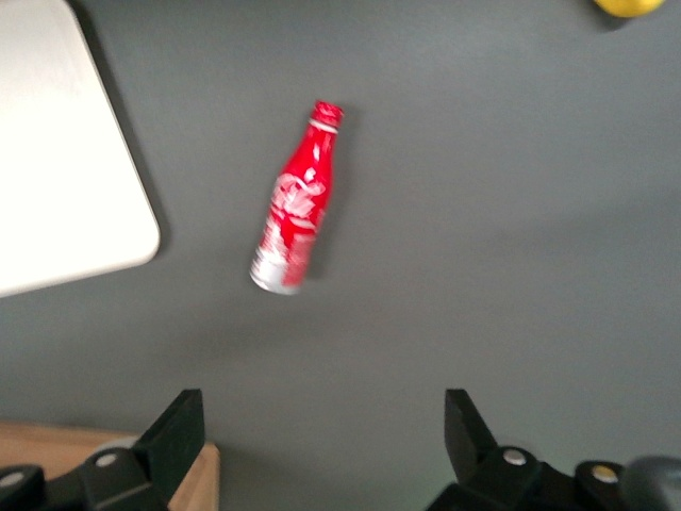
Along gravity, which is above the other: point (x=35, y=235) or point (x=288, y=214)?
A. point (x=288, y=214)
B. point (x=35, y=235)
A. point (x=288, y=214)
